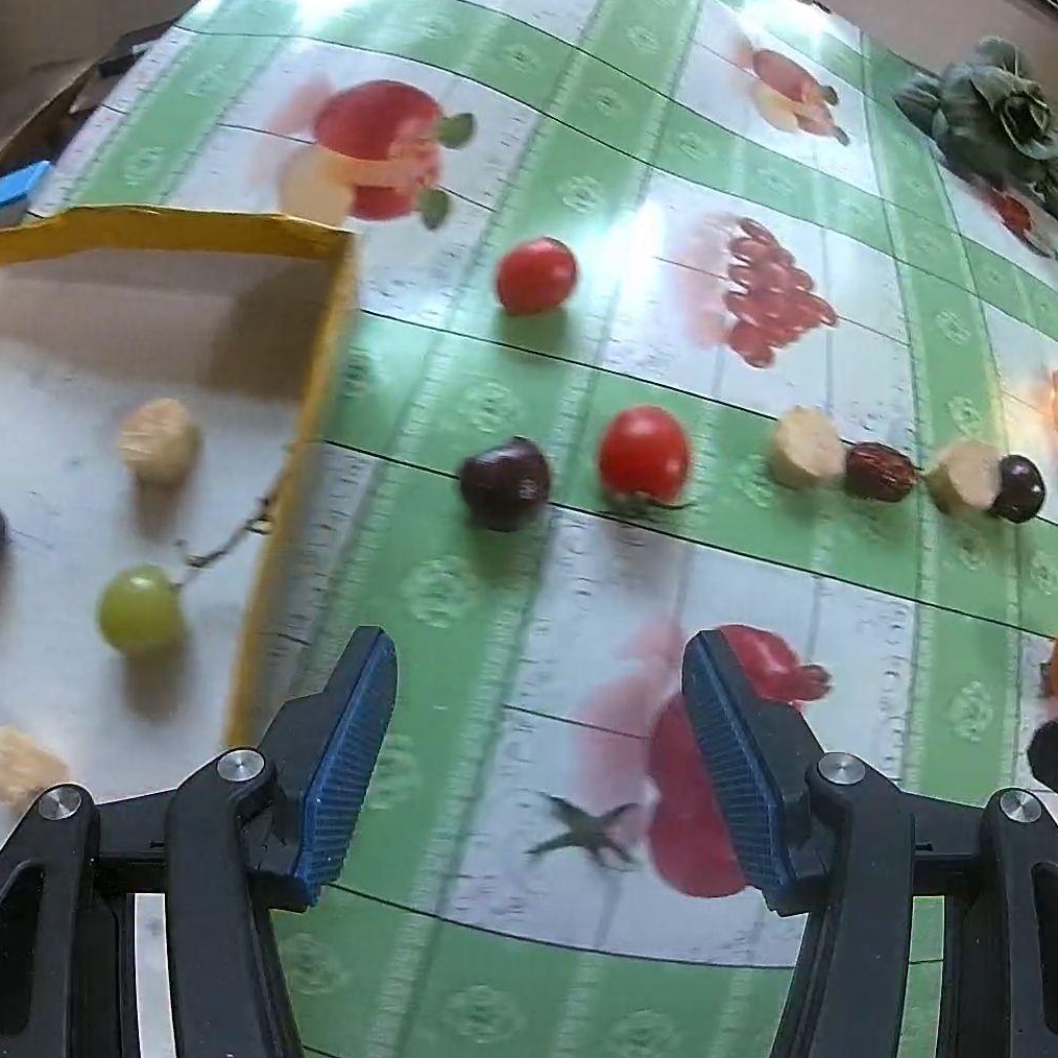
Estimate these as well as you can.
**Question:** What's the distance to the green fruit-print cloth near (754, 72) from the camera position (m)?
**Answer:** 0.335 m

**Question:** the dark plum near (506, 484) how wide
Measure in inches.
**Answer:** 1.1 in

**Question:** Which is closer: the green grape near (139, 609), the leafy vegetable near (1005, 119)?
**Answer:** the green grape

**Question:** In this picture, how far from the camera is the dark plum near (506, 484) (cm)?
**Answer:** 19.2 cm

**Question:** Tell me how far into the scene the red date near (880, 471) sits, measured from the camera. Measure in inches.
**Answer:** 8.4 in

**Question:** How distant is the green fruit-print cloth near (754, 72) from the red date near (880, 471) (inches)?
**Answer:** 11.5 in

